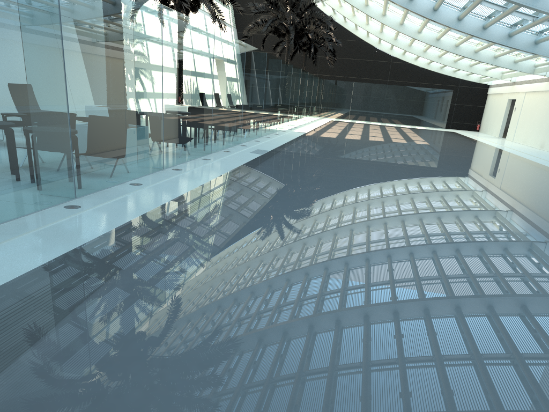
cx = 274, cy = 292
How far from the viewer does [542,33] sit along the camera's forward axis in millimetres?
16796

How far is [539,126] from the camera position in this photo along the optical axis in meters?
23.0

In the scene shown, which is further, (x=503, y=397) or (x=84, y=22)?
(x=84, y=22)

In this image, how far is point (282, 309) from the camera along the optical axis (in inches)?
141

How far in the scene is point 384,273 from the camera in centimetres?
453

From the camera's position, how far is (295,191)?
8023 mm

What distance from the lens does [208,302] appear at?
11.8 feet

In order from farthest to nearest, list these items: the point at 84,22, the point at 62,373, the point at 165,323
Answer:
the point at 84,22 > the point at 165,323 > the point at 62,373

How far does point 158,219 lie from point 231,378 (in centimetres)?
348

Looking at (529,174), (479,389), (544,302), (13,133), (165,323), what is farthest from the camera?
(529,174)

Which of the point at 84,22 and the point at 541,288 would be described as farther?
the point at 84,22

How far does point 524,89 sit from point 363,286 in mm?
27715

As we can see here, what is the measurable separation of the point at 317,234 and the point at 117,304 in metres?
2.88

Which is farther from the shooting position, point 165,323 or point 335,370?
point 165,323

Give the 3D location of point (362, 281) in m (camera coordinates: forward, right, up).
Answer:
(4.29, 0.81, 0.11)

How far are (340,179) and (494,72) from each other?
24.2m

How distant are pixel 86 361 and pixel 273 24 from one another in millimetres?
25401

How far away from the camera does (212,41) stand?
10.2 m

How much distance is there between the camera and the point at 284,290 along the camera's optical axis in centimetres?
395

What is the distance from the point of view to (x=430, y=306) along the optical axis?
3.89 meters

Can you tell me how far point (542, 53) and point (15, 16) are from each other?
60.4 ft

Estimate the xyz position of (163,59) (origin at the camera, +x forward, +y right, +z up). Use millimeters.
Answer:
(7967, -1896, 3973)

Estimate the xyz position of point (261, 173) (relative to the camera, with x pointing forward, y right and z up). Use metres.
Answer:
(9.45, -0.27, 2.41)
